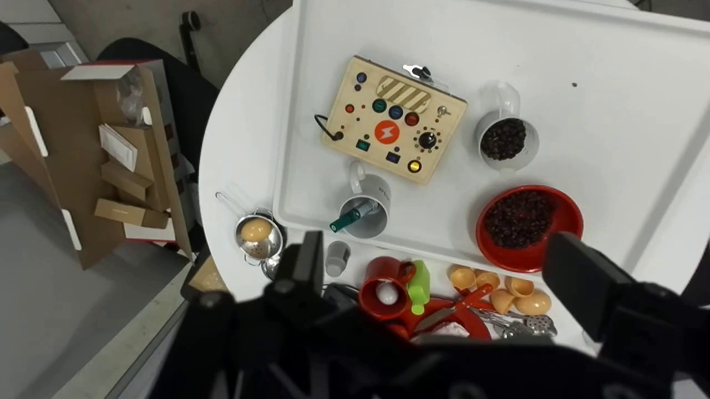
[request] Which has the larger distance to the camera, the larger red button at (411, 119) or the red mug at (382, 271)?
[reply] the red mug
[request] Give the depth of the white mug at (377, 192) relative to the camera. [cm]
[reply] 67.6 cm
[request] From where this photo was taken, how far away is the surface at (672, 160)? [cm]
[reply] 64.5 cm
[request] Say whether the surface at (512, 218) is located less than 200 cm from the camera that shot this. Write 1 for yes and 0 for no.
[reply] 1
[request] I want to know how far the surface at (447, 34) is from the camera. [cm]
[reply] 62.0 cm
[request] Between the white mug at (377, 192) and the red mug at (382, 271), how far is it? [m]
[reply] 0.179 m
